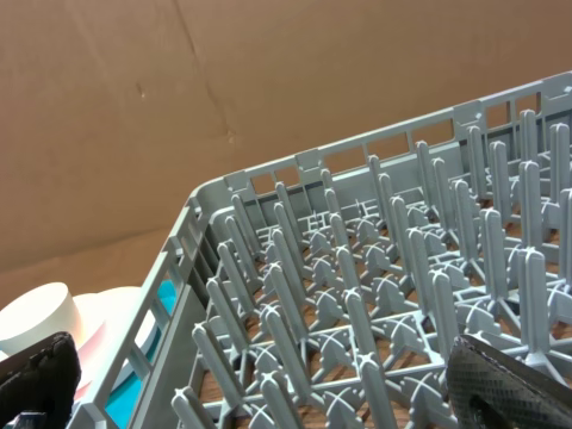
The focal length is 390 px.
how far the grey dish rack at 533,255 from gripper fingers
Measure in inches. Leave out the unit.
7.8
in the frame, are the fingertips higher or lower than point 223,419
higher
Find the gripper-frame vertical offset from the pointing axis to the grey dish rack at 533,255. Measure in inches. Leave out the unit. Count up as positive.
-1.6
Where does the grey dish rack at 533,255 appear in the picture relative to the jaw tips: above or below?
above
